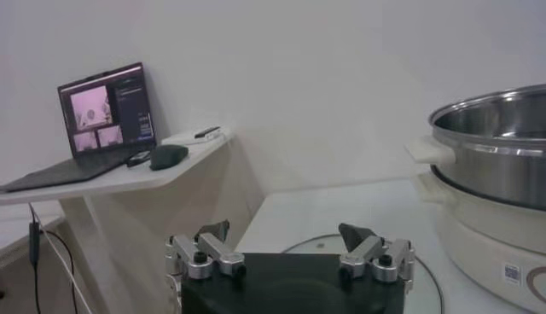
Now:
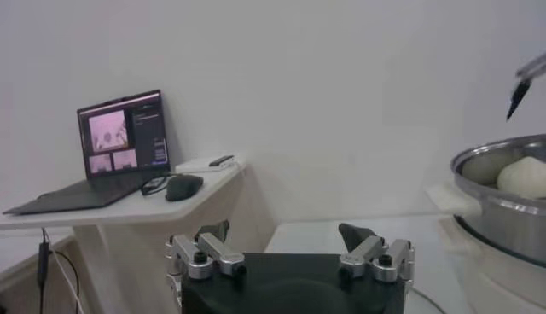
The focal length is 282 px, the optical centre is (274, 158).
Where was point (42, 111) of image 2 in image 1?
[20, 90]
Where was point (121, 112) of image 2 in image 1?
[103, 87]
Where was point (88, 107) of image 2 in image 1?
[69, 84]
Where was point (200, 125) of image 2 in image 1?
[185, 98]
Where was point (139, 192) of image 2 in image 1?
[124, 165]
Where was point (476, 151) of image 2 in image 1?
[455, 107]
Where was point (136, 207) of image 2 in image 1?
[121, 178]
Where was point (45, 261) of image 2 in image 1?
[36, 241]
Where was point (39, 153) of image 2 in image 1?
[22, 133]
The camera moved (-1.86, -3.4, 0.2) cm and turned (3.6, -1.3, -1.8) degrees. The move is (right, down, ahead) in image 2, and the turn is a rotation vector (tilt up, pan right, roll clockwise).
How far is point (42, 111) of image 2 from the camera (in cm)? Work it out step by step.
Same point in image 1: (20, 90)
Lens distortion: small
Corrected for the turn = (20, 90) rotated by (-3.6, 1.3, 1.8) degrees = (37, 102)
Shift in y = 102 - 111 = -9 px, too small to triangulate
Estimated depth ~ 101.2 cm
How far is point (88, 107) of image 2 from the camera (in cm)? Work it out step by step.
Same point in image 1: (69, 84)
Lens distortion: small
Corrected for the turn = (69, 84) rotated by (-3.6, 1.3, 1.8) degrees = (84, 98)
Shift in y = 98 - 107 = -9 px, too small to triangulate
Estimated depth ~ 93.4 cm
